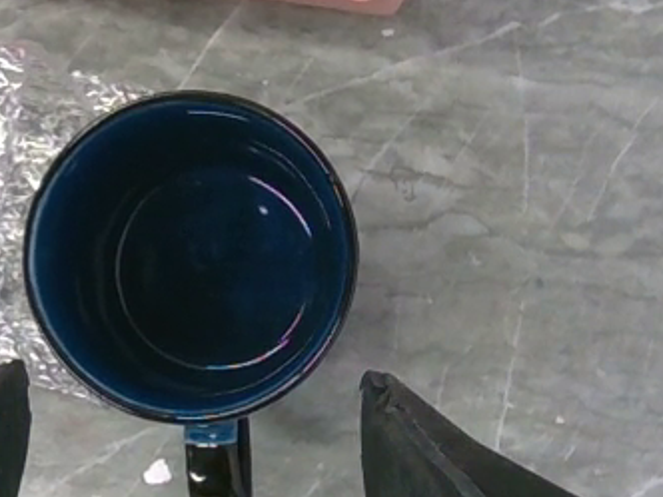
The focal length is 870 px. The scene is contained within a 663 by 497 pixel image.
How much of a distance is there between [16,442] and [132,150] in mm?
132

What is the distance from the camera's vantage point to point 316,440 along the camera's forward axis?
0.313m

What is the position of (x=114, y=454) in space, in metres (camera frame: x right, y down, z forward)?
(-0.080, 0.076, 0.309)

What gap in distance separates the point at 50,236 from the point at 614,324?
20.0 cm

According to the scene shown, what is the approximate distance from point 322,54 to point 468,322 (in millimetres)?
111

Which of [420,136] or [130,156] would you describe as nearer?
[130,156]

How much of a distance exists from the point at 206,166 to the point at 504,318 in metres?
0.119

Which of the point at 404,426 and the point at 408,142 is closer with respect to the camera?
the point at 404,426

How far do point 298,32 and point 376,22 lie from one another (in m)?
0.029

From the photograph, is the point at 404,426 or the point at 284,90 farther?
the point at 284,90

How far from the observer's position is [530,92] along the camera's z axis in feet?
1.071

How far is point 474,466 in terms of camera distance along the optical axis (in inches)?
4.02

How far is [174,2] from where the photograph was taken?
12.75 inches

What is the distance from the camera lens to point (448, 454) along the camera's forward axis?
10.5cm

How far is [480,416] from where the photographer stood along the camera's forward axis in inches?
12.46

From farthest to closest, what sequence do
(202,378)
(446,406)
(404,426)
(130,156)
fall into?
(446,406) → (202,378) → (130,156) → (404,426)

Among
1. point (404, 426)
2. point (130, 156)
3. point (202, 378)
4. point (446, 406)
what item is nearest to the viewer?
point (404, 426)

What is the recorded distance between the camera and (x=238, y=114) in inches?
9.15

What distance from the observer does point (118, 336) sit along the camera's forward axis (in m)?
0.283

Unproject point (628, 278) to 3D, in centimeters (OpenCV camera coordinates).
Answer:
(10.4, 1.1, 32.3)

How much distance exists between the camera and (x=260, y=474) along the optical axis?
1.020ft

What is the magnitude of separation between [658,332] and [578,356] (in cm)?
2.9

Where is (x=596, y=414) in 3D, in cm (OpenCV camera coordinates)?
(9.2, 5.9, 31.8)
